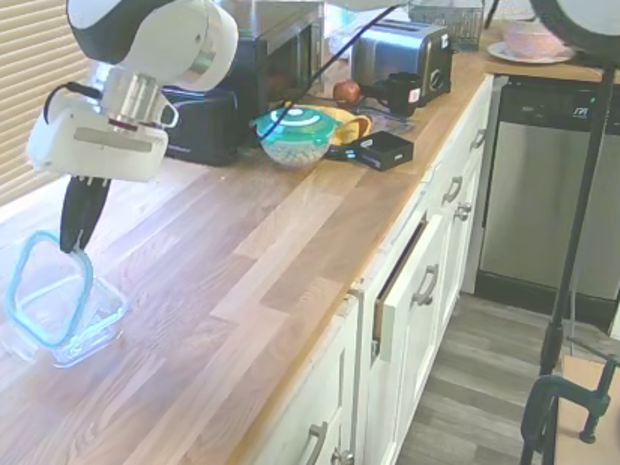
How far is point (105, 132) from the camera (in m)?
0.675
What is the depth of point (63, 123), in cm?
61.3
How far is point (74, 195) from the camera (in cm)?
69.2
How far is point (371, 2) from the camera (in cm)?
47.3
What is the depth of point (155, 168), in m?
0.773
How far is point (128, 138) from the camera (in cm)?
71.2
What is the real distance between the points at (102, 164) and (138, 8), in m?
0.231
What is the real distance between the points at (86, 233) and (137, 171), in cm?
9.8
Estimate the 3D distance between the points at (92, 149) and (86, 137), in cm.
1.7
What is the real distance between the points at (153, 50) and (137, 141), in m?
0.193
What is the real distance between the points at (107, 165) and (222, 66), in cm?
18.8
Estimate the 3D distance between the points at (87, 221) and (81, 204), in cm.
2.8
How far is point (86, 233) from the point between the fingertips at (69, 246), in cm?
2.6
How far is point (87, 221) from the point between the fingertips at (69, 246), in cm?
4.0
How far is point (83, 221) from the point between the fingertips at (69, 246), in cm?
4.0
